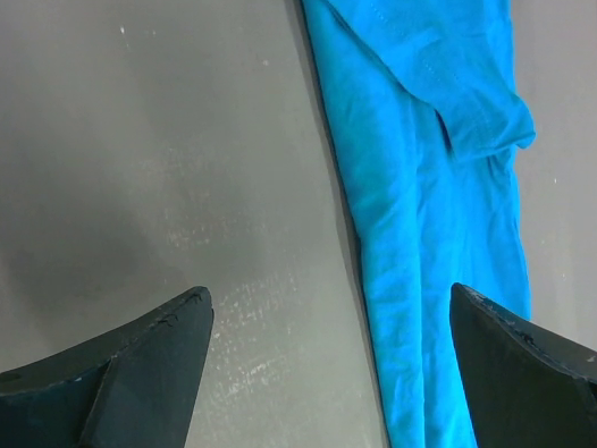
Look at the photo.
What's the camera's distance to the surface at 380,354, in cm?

22.2 centimeters.

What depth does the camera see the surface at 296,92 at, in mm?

193 millimeters.

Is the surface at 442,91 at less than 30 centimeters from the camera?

Yes.

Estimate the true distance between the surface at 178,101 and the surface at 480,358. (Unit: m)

0.130 meters.

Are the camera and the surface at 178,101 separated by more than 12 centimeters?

Yes.

